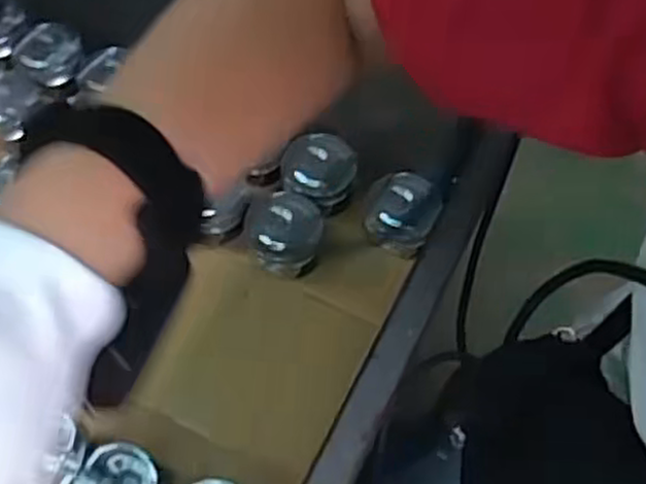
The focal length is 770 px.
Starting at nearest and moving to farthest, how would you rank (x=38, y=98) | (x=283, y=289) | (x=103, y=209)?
(x=103, y=209), (x=283, y=289), (x=38, y=98)

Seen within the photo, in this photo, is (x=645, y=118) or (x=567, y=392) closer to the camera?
(x=645, y=118)

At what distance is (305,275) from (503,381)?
0.485 metres

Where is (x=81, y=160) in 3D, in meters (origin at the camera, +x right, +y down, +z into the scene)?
(-0.074, -0.025, 0.234)

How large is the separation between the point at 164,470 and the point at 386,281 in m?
0.306

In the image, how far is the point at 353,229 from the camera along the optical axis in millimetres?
858

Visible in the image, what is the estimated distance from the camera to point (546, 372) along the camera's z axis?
1.192ft

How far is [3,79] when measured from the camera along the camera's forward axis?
0.894 metres

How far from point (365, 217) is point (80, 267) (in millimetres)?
648

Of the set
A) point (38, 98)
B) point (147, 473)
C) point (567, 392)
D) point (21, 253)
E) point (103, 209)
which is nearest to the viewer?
point (21, 253)

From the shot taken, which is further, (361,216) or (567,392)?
(361,216)

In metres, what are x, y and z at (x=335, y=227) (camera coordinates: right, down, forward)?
(0.014, -0.017, 0.852)

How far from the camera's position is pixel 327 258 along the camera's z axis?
33.28 inches

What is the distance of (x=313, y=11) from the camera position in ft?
0.980

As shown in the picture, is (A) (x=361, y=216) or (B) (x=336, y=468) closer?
(B) (x=336, y=468)

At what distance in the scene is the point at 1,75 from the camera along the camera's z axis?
0.930 meters

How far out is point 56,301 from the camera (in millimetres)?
208

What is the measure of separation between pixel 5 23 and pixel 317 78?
0.771 m

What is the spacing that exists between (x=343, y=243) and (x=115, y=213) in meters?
0.624

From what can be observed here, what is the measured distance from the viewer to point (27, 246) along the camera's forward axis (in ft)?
0.683

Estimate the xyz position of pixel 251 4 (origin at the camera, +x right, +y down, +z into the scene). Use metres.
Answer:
(-0.028, -0.092, 0.297)

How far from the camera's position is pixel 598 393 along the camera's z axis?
1.166ft

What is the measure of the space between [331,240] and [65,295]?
2.124 ft
